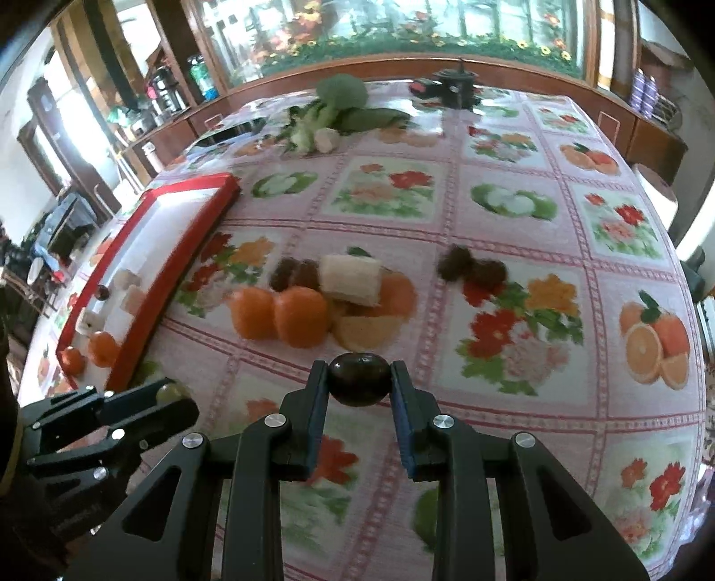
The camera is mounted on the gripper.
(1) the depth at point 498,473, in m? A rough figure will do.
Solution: Roughly 0.06m
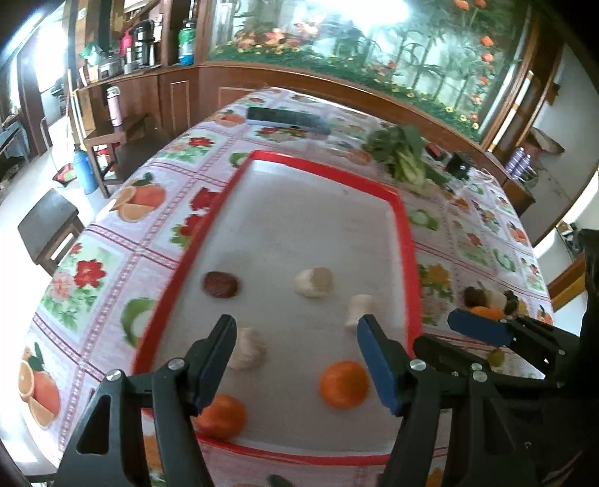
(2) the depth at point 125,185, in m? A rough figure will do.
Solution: Roughly 0.22m
